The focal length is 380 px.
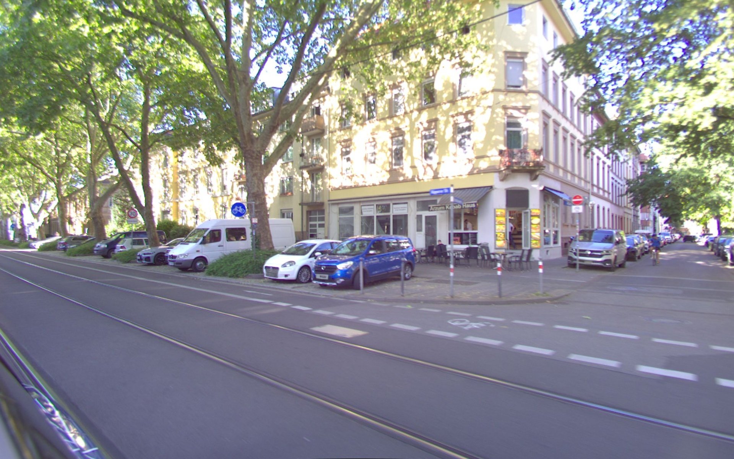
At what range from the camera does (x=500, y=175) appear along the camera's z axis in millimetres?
20943

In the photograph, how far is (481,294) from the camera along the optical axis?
10.9 m

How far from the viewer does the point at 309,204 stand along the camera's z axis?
31145 millimetres

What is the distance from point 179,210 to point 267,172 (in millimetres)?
34290

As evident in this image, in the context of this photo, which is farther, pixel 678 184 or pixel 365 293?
pixel 678 184

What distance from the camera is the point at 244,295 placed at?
11332 millimetres

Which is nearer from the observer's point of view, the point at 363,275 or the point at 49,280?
the point at 363,275

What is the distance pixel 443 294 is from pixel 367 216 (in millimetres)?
16423

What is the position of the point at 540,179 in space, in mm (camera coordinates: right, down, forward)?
(10154, -2685, 21614)

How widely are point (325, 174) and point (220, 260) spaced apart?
14.8 metres

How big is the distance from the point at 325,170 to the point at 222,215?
1610 centimetres

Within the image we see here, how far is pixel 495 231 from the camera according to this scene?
2103 cm

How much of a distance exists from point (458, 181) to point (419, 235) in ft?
13.8

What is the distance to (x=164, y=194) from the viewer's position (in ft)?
159

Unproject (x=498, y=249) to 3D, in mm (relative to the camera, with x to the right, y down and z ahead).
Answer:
(7528, 1129, 20912)

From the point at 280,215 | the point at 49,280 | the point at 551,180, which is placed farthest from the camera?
the point at 280,215

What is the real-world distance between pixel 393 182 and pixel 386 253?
13.1 metres

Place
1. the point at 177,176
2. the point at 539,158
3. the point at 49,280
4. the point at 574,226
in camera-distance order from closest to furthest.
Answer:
the point at 49,280
the point at 539,158
the point at 574,226
the point at 177,176

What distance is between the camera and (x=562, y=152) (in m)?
25.5

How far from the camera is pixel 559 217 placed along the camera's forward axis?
2470 cm

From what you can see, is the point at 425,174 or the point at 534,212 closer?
the point at 534,212

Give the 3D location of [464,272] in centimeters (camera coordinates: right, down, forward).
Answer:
(466, 192, 1716)

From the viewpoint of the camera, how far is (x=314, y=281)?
39.9 feet
